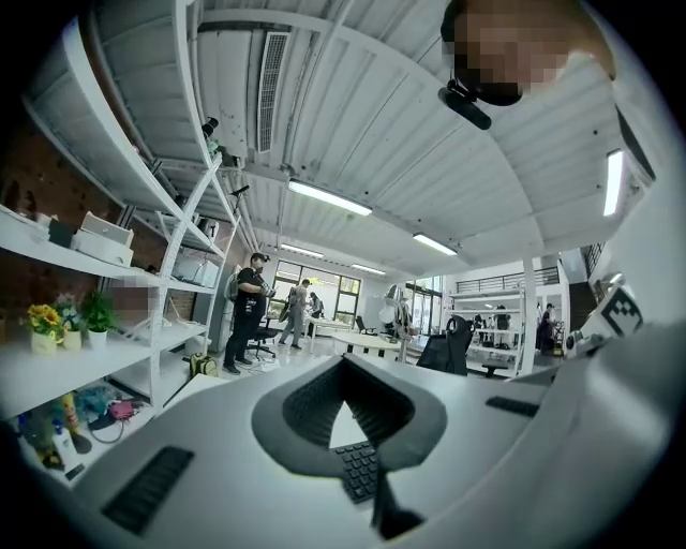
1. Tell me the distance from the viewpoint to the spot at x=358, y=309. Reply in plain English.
Somewhere near 5.03 m.
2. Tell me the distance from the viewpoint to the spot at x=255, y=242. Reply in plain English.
Somewhere near 4.01 m.
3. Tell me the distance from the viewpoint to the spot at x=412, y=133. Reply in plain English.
Somewhere near 1.30 m.
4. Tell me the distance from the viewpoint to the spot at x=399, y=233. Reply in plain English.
Somewhere near 3.31 m.
